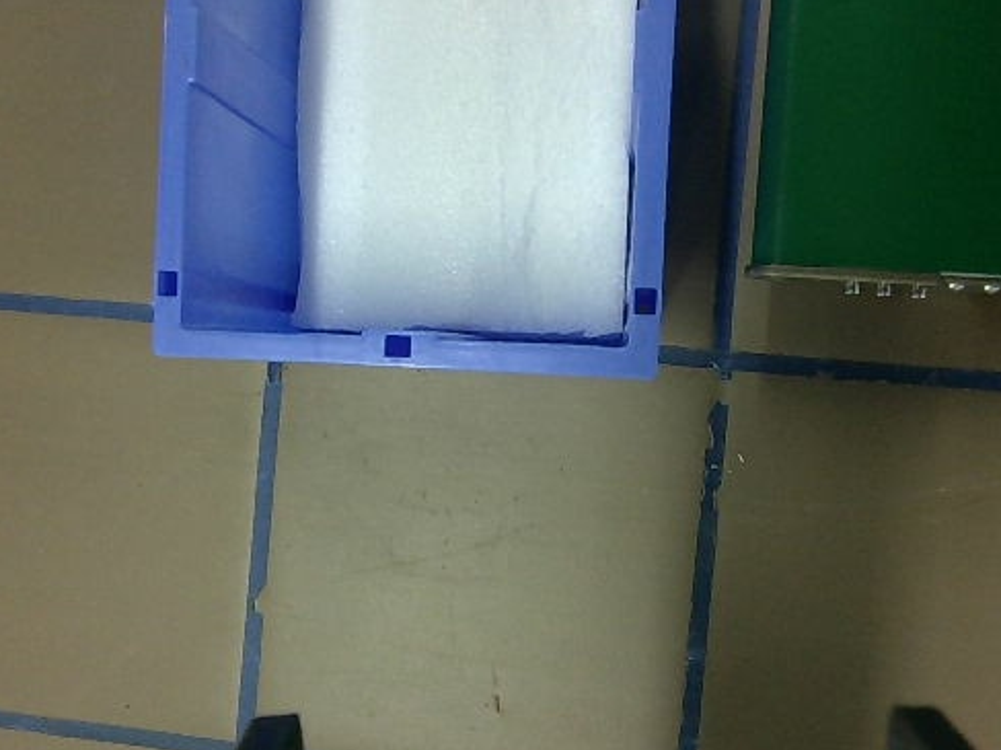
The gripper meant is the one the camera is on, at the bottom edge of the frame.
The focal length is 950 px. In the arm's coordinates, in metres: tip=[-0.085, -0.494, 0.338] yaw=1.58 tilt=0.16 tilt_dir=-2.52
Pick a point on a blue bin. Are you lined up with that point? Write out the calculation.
Blue bin: at (227, 233)
Spot straight below the gripper: (604, 512)
Error right in the image ≈ -0.161 m
Error up in the image ≈ 0.135 m
Image right, in the arm's axes = (cos(yaw), sin(yaw)) = (cos(1.58), sin(1.58)) = (-0.009, 1.000)
Image up, in the arm's axes = (-sin(yaw), cos(yaw)) = (-1.000, -0.009)
Move = error right * image right + error up * image up = -0.161 * (-0.009, 1.000) + 0.135 * (-1.000, -0.009) = (-0.134, -0.162) m
Target = tip + move = (-0.085, -0.494) + (-0.134, -0.162) = (-0.219, -0.656) m
Distance to move = sqrt((-0.134)^2 + (-0.162)^2) = 0.210 m
Lined up (within 0.02 m)? 0.210 >= 0.02, so no
